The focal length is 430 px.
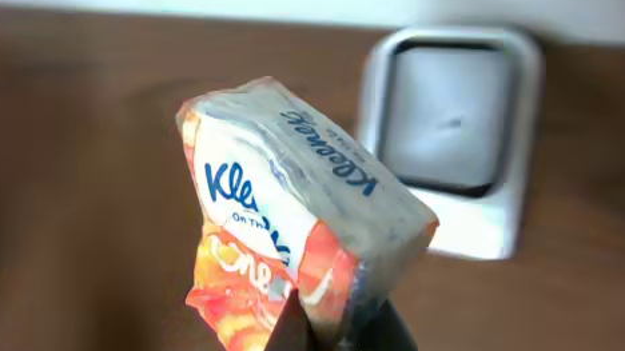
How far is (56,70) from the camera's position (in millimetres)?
491

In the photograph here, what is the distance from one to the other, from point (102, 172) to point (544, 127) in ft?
1.245

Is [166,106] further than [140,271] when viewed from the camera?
Yes

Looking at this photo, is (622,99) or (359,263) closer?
(359,263)

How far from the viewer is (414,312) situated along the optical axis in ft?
0.919

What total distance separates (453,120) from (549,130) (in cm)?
10.4

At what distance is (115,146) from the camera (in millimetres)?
421

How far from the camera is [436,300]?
0.911ft

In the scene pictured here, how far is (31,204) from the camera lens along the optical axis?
436 millimetres

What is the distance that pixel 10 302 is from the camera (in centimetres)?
40.4

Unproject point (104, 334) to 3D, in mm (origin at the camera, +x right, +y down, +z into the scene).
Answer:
(-167, 128, 358)

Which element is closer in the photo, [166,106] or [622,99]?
[622,99]

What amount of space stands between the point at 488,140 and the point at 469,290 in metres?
0.106

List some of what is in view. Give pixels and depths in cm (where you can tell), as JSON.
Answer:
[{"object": "pack", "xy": [294, 234]}, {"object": "scanner", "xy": [453, 132], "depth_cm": 22.6}]

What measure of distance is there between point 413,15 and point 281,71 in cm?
12.4

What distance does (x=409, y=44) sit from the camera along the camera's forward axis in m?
0.244

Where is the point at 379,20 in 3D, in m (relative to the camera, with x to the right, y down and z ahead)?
(0.053, -0.120, 0.332)

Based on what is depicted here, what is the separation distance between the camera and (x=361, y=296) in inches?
2.94
